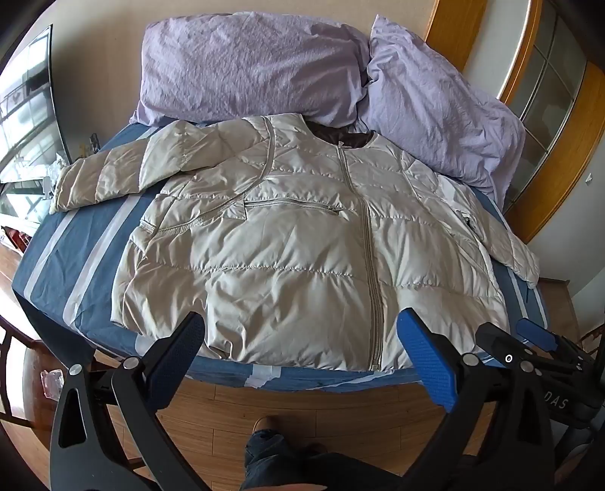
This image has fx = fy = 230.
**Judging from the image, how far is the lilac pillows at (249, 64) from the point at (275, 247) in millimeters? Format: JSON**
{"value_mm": 454}

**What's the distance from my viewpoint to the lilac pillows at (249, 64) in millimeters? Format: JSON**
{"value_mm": 404}

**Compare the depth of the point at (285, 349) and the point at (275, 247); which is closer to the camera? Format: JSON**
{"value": "point at (285, 349)"}

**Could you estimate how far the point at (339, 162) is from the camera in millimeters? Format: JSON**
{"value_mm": 435}

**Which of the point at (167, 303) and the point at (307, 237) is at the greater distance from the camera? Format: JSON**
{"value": "point at (307, 237)"}

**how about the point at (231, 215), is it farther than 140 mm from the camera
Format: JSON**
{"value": true}

